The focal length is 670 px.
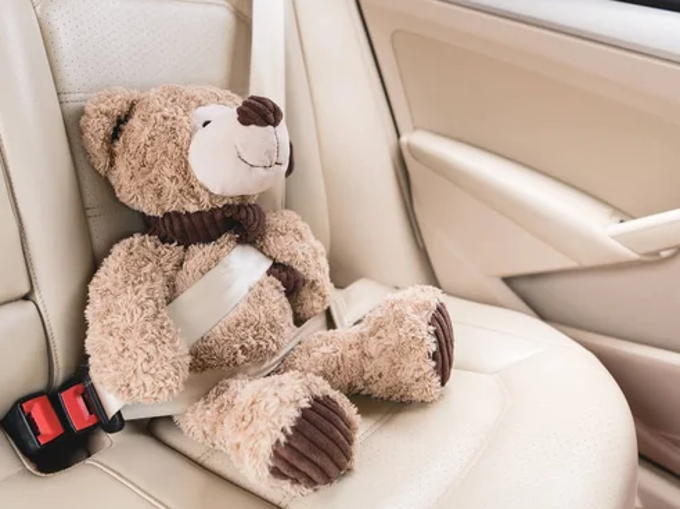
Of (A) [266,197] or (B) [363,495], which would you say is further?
(A) [266,197]

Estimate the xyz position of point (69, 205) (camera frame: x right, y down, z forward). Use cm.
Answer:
(-38, -7, 94)

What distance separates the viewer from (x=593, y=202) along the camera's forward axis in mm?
1244

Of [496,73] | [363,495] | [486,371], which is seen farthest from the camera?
[496,73]

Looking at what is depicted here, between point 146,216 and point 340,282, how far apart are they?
525 millimetres

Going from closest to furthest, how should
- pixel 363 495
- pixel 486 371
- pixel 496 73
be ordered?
pixel 363 495 → pixel 486 371 → pixel 496 73

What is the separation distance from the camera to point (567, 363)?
1.07 m

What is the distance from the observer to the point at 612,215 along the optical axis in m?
1.22

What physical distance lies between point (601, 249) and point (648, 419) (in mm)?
337

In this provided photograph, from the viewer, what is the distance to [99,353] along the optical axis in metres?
0.87

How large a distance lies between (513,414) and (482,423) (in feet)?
0.17

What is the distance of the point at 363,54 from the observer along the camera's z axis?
143 centimetres

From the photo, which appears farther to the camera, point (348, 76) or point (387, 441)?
point (348, 76)

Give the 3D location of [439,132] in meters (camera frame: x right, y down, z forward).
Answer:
(0.21, -0.26, 1.44)

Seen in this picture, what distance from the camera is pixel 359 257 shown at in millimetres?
1412

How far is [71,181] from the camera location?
3.11 ft

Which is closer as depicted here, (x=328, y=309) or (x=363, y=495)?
(x=363, y=495)

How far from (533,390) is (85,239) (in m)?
0.70

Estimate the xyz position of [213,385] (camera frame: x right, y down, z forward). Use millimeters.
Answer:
(-181, 188, 964)

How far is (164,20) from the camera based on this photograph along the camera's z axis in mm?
1088

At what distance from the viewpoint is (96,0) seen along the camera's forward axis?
0.99m

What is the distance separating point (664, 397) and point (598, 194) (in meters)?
0.38

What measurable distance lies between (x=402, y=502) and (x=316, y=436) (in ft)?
0.47
